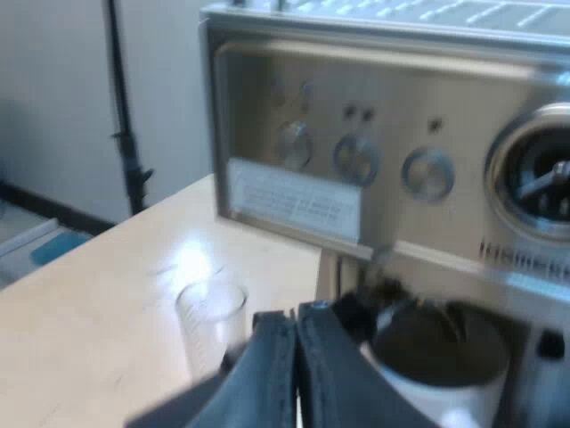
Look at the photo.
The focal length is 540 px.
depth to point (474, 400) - 28.6 cm
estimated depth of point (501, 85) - 18.4 cm
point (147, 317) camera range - 55.4 cm
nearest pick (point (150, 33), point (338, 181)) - point (338, 181)
